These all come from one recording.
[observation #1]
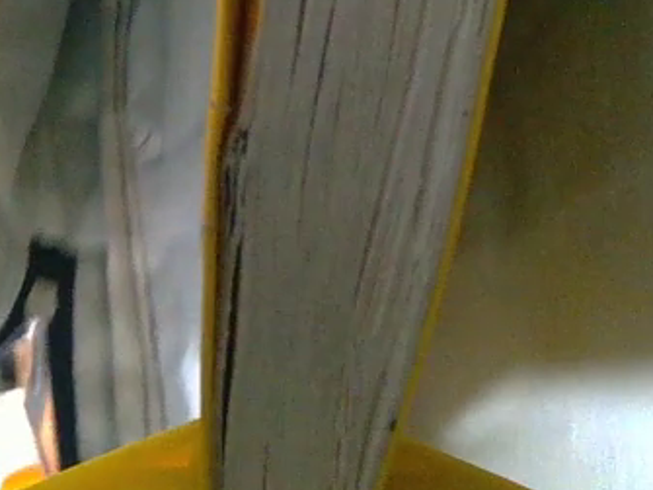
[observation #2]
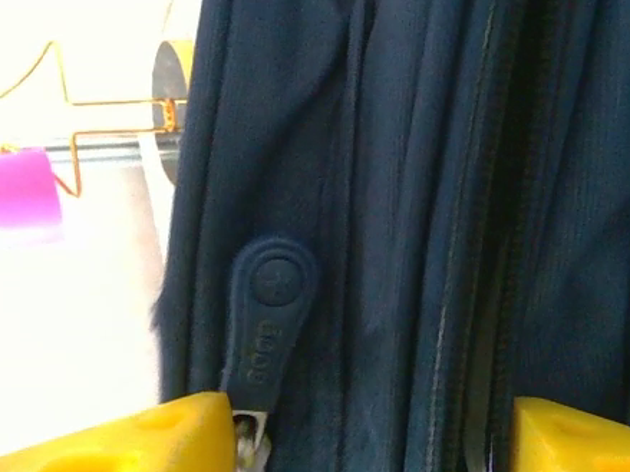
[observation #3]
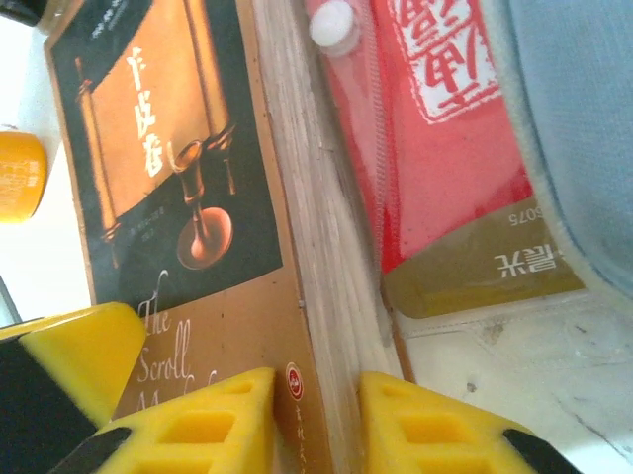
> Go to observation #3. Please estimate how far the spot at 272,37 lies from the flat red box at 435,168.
It comes to 52mm.
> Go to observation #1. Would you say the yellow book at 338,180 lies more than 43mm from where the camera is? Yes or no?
Yes
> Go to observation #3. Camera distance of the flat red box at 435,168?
The depth is 86mm.
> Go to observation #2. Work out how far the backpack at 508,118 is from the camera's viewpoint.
It's roughly 76mm from the lens.
